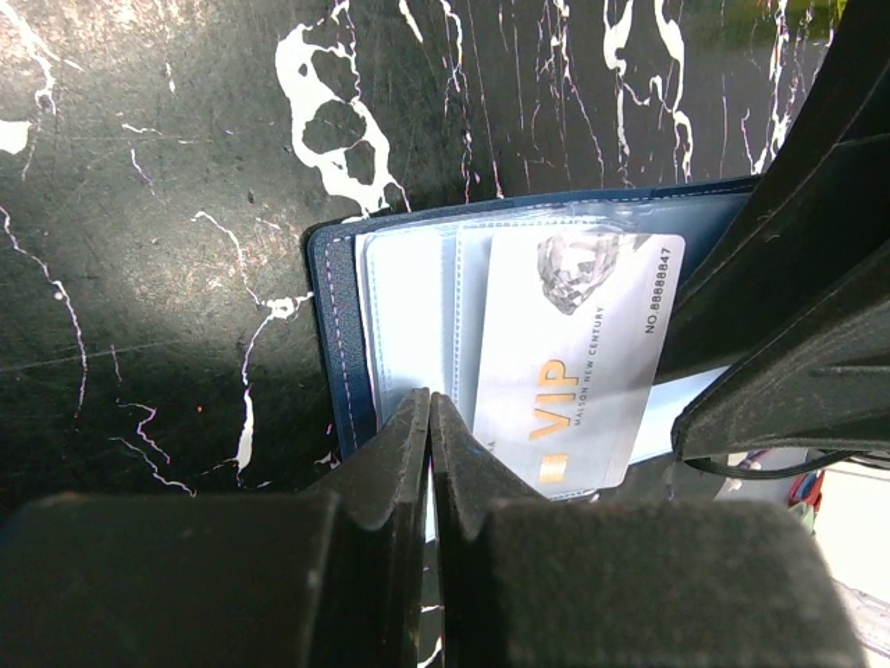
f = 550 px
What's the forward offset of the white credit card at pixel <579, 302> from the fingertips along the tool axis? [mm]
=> 20 millimetres.
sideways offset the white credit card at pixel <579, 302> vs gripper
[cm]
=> 4.1 centimetres to the right.
